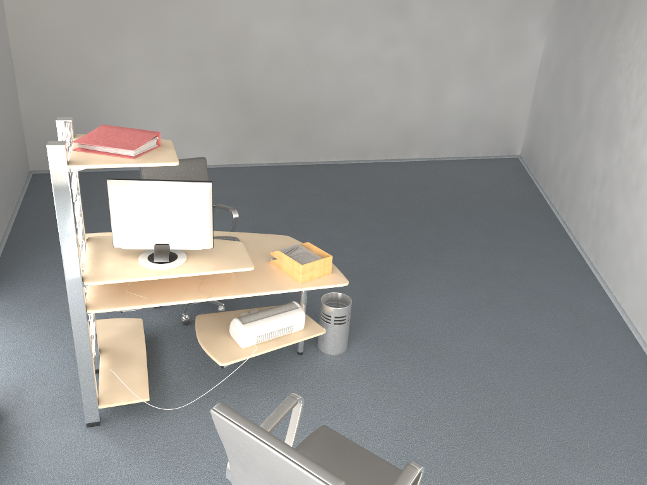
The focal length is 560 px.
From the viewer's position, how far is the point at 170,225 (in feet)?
9.49

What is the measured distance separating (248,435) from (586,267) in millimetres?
4574

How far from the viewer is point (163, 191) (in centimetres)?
283

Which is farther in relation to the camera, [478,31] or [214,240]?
[478,31]

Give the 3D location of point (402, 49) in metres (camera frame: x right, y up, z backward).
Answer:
(1.06, 2.60, -7.53)

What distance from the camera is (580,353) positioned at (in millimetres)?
4000

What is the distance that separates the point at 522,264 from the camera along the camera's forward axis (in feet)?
17.4

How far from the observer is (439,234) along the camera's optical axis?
5810 millimetres

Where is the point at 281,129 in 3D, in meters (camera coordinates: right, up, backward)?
(-0.56, 1.50, -7.45)

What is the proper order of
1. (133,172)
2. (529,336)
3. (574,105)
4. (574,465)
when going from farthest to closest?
(133,172)
(574,105)
(529,336)
(574,465)

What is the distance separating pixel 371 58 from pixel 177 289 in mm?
5396

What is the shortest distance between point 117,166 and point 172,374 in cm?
152

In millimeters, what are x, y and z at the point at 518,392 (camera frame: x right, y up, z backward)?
(1237, -953, -3557)

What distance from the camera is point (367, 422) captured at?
322cm

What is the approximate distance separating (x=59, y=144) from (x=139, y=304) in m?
0.88

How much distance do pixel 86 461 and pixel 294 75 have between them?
5525 millimetres

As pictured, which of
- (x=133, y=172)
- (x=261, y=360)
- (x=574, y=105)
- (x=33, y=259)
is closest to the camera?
(x=261, y=360)

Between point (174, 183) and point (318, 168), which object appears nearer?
point (174, 183)

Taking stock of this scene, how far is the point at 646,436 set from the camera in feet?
10.7

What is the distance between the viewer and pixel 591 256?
5.41 m

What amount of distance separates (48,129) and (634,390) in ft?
21.0

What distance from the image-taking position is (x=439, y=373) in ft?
12.1

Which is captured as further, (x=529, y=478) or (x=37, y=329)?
(x=37, y=329)
